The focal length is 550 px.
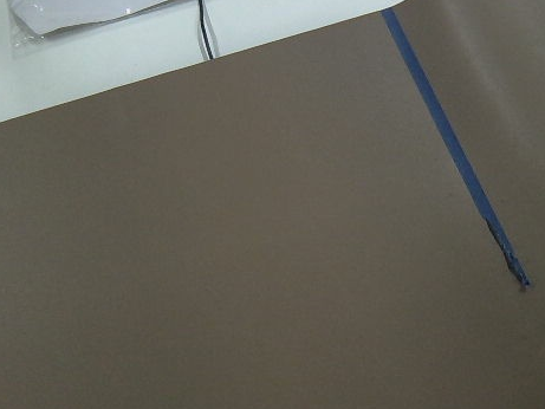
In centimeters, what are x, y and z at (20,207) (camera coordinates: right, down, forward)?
(-18.7, 0.2, 42.2)

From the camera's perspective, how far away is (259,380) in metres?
0.364

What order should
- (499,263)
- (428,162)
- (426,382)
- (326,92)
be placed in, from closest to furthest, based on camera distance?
(426,382) < (499,263) < (428,162) < (326,92)

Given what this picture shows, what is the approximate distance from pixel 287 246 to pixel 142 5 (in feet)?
1.147

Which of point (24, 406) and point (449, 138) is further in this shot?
point (449, 138)

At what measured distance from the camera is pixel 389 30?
457 millimetres

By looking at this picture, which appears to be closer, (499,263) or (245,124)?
(499,263)

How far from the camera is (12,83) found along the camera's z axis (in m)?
0.574

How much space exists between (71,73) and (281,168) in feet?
0.922

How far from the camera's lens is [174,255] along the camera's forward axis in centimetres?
40.0

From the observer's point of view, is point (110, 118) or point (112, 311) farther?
point (110, 118)

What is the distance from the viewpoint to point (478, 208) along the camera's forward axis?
15.58 inches

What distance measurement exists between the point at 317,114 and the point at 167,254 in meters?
0.158

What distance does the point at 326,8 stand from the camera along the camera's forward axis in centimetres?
58.8

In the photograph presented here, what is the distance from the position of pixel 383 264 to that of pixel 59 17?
441 millimetres

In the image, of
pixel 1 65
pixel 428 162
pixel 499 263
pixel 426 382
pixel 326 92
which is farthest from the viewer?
pixel 1 65

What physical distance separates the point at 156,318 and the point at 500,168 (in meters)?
0.274

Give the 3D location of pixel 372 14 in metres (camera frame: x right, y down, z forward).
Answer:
(0.085, -0.160, 0.464)

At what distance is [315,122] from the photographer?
431mm

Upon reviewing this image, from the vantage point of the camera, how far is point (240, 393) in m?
0.362

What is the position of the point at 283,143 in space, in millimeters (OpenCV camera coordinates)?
(8, -47, 426)

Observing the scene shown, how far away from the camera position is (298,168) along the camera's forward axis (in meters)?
0.418

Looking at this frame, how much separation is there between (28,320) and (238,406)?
0.517 ft
